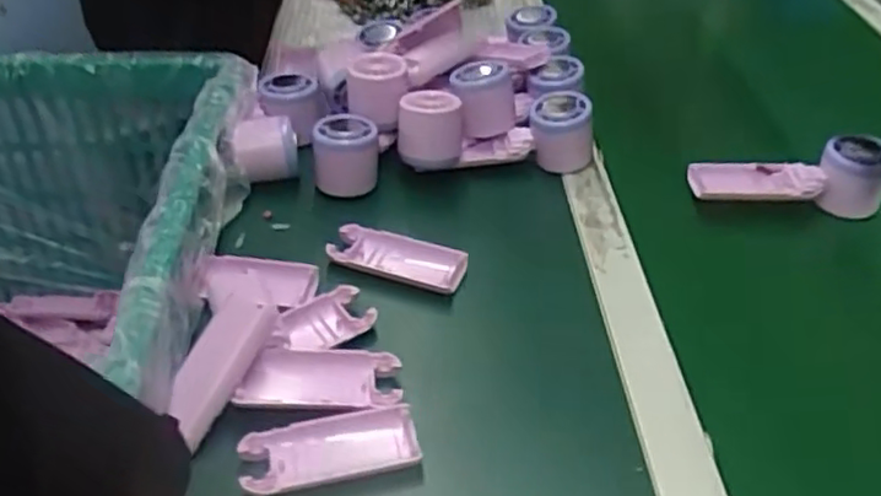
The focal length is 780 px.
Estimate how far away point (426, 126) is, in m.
0.674
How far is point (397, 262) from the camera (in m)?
0.605
